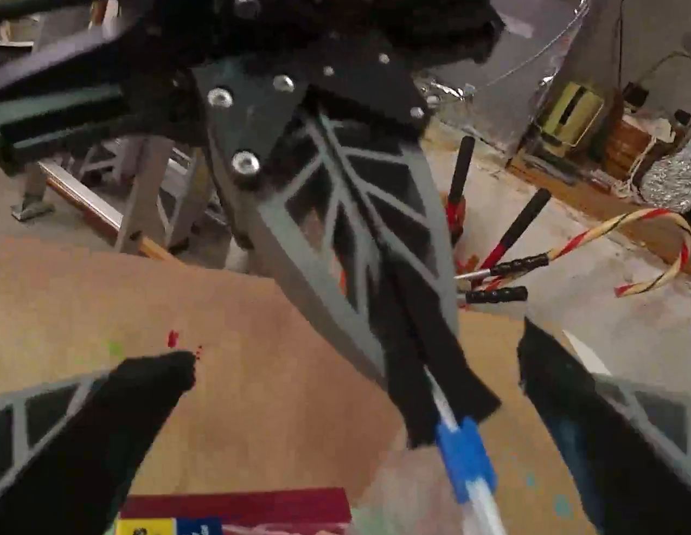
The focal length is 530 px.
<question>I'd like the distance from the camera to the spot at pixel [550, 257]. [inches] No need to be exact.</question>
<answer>42 in</answer>
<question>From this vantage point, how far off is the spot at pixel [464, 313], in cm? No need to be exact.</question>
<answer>40 cm</answer>
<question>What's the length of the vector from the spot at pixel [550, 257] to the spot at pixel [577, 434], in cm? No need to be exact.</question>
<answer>104 cm</answer>
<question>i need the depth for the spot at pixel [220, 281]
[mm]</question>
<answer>329 mm</answer>
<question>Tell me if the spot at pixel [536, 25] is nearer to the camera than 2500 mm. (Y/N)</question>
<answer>Y</answer>
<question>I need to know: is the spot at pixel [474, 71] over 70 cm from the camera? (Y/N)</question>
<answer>Y</answer>
